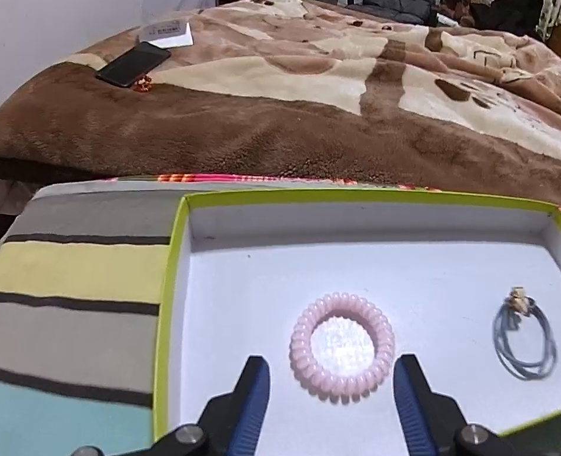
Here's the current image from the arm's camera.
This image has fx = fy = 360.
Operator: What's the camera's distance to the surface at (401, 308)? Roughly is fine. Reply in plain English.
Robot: Around 7 inches.
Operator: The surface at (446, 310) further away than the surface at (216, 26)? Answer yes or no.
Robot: No
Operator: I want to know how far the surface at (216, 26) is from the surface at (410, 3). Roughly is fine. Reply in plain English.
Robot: It comes to 66 inches.
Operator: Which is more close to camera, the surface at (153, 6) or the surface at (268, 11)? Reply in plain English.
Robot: That's the surface at (268, 11).
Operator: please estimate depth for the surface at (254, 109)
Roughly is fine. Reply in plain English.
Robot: Looks like 20 inches.
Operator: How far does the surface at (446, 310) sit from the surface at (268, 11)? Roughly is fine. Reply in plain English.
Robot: It's about 46 inches.
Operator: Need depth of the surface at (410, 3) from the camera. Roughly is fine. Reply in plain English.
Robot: It's roughly 72 inches from the lens.
